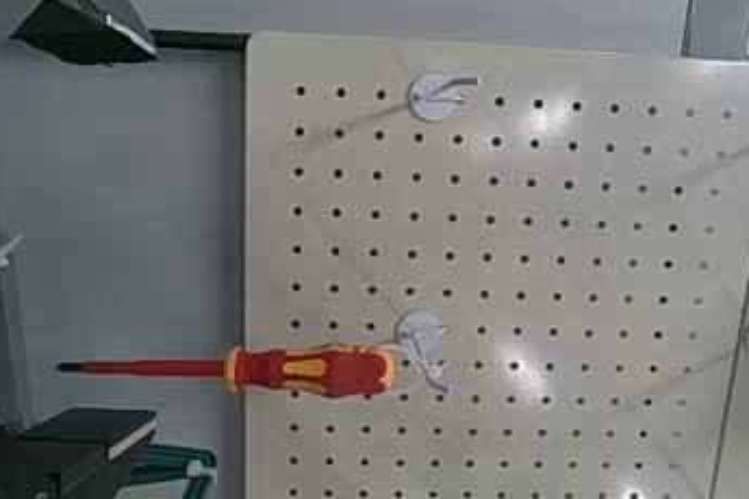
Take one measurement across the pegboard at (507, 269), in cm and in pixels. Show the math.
Actual span ≈ 39.2 cm
Opposite edges: (248, 265), (745, 274)
Span in the image = √((745 − 248)² + (274 − 265)²) = 497 px
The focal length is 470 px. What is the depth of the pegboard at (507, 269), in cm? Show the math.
Depth = focal length × actual span / span in the image = 470 × 39.2 / 497 = 37.1 cm
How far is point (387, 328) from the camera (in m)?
0.368
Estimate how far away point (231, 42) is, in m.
0.347
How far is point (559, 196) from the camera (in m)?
0.356
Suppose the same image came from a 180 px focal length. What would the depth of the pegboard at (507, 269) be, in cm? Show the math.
Depth = focal length × actual span / span in the image = 180 × 39.2 / 497 = 14.2 cm
